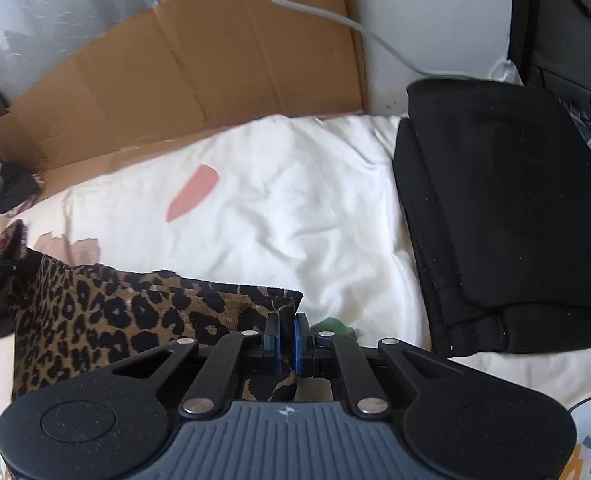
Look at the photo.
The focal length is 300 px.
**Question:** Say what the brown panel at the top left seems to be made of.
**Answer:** It seems to be made of cardboard.

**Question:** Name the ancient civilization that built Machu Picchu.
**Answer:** The Inca

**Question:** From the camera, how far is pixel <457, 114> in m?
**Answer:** 0.256 meters.

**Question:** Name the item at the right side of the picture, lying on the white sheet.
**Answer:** Folded black cloth

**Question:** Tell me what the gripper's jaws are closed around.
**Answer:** Leopard-print fabric

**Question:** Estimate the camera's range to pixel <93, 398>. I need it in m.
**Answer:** 0.049 meters.

